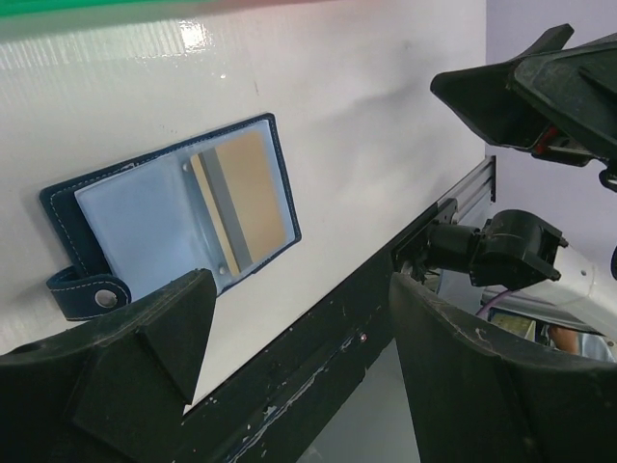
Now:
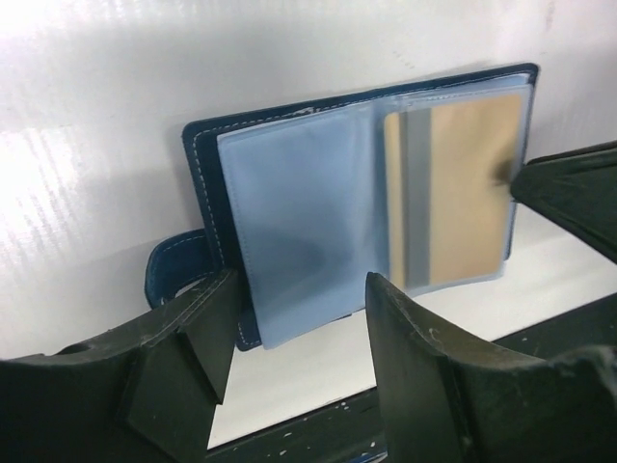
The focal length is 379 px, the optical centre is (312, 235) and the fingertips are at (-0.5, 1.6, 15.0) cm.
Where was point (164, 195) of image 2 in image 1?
[31, 245]
